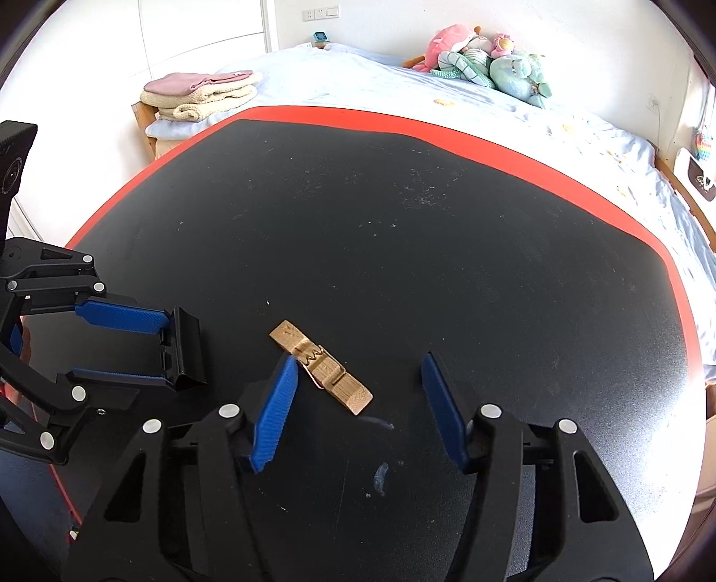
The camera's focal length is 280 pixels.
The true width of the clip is 1.3 cm.
